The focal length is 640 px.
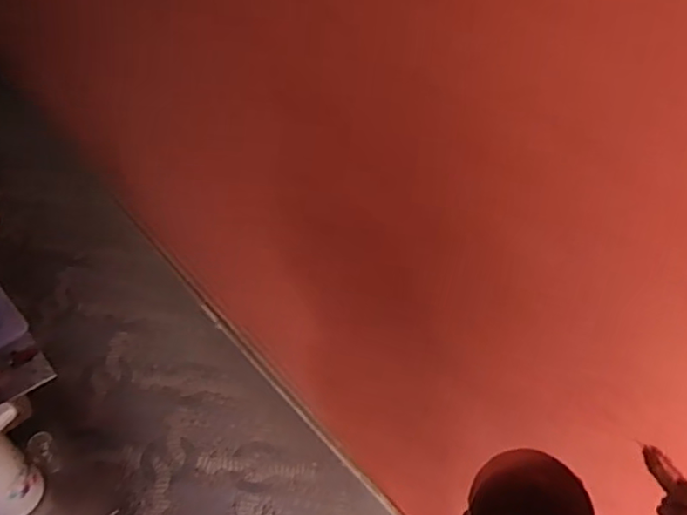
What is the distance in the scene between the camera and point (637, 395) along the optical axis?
976 millimetres

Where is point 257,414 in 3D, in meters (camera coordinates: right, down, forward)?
(-0.285, 0.522, 2.097)

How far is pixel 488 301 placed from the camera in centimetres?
191.4

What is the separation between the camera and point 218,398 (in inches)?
82.59

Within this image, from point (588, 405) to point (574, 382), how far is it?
0.050 meters

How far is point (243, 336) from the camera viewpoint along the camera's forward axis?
93.86 inches

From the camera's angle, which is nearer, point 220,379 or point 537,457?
point 537,457

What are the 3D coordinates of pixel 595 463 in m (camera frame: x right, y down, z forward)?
(0.426, 0.349, 1.064)

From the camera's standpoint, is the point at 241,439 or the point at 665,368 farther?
the point at 241,439

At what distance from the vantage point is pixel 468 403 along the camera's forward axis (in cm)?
192.7

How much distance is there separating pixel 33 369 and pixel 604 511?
57.69 inches

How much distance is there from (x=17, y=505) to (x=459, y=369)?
1.259 meters

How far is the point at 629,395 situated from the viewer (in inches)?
39.07

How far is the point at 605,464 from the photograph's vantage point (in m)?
1.043

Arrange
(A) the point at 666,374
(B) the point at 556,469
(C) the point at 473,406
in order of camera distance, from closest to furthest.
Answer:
(B) the point at 556,469
(A) the point at 666,374
(C) the point at 473,406

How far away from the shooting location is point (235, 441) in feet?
6.668

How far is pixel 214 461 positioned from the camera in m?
1.970

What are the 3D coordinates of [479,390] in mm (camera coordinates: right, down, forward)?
(403, 395, 1867)

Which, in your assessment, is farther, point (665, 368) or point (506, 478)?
point (665, 368)

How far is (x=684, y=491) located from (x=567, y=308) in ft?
1.858

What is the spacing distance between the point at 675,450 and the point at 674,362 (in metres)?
0.139

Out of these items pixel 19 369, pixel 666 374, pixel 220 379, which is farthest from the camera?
pixel 220 379

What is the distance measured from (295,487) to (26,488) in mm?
768
